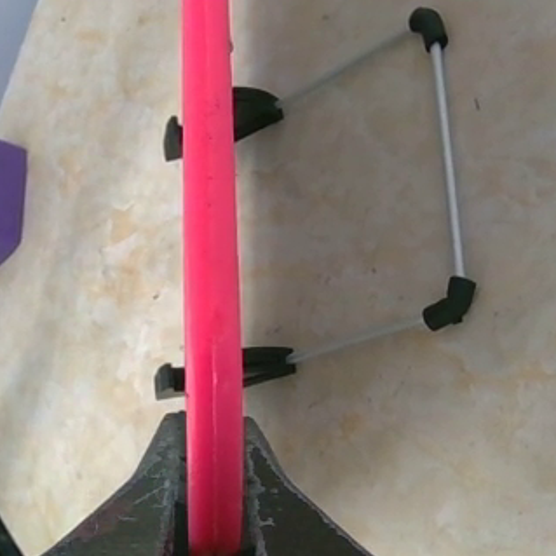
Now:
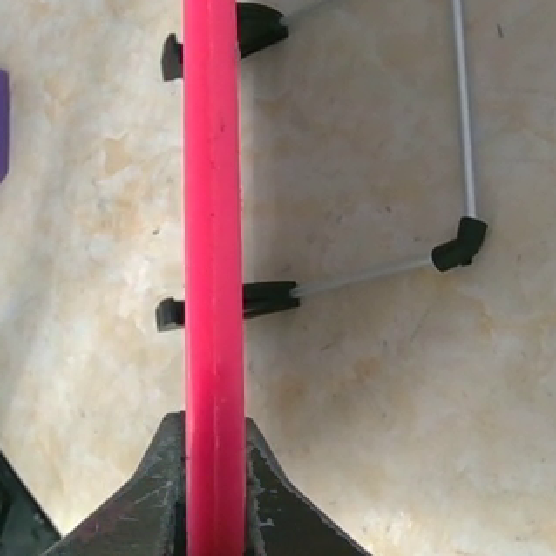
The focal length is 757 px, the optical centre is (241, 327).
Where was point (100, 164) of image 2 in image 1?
[106, 233]
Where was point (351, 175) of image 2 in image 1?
[339, 239]
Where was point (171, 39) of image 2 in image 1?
[177, 116]
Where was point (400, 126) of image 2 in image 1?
[385, 192]
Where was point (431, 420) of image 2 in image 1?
[413, 475]
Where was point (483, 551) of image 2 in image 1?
out of view
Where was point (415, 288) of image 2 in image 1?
[398, 346]
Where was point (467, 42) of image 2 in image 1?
[447, 115]
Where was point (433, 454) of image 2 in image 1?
[414, 508]
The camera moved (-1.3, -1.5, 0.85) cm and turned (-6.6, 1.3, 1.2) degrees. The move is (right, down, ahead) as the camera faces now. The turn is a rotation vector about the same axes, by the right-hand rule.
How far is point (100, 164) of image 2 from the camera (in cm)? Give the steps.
Match in image 1: (106, 233)
Lens distortion: small
With the camera's turn undone = (106, 233) rotated by (6.6, -1.3, -1.2) degrees = (82, 145)
Shift in y = 145 - 164 = -19 px
Pixels from centre = 145 - 327 = -182 px
Depth = (focal length * move down - pixels from centre * move ahead) / shift = (757 * (-1.5) - (-182) * 0.85) / (-19) = (-1135.5 - (-154.7)) / (-19) = -980.8 / (-19) = 51.6 cm
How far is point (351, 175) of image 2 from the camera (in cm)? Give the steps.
Match in image 1: (339, 239)
Lens distortion: small
With the camera's turn undone = (339, 239) rotated by (6.6, -1.3, -1.2) degrees = (321, 147)
Shift in x = 321 - 351 = -30 px
Pixels from centre = 321 - 241 = 80 px
Depth = (focal length * move right - pixels from centre * move ahead) / shift = (757 * (-1.3) - 80 * 0.85) / (-30) = (-984.1 - 68) / (-30) = -1052.1 / (-30) = 35.1 cm
